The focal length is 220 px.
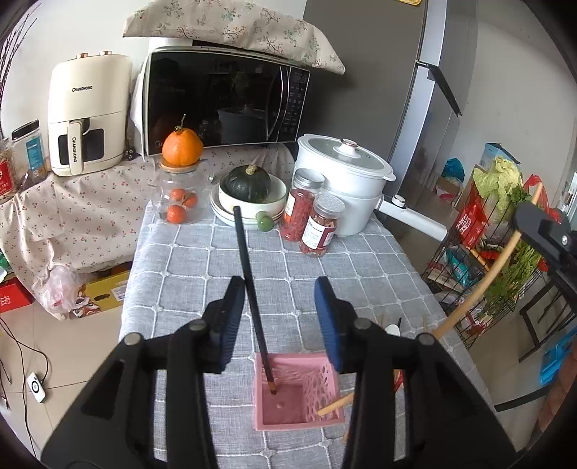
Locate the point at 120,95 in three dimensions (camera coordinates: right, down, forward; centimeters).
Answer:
(-37.0, -30.9, 35.1)

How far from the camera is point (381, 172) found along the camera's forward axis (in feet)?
1.33

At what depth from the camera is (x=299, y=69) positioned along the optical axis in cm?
50.1

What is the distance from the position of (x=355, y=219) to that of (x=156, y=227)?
0.42 meters

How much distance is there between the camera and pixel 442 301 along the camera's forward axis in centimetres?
47.5

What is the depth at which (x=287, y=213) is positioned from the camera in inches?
17.15

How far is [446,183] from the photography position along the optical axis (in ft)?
6.39

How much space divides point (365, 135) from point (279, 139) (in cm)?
28.6

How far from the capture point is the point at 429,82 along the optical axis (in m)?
0.41

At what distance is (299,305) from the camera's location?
13.36 inches

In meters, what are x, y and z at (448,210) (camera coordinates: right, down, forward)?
(1.698, -0.164, 1.746)

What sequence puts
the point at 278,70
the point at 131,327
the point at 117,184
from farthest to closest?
the point at 278,70 > the point at 117,184 > the point at 131,327

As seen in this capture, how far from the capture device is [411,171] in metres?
0.61

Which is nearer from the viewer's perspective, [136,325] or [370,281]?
[136,325]

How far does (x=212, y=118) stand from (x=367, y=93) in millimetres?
491

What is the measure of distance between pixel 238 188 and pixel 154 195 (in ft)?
0.58

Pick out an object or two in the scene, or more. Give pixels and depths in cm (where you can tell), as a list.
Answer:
- wooden chopstick [494, 271]
- green squash [249, 195]: 43.6 cm
- grey checked tablecloth [194, 260]: 36.8 cm
- glass jar [180, 195]
- white pot [342, 180]: 40.9 cm
- pink perforated holder [285, 411]: 19.9 cm

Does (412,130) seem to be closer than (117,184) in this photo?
No
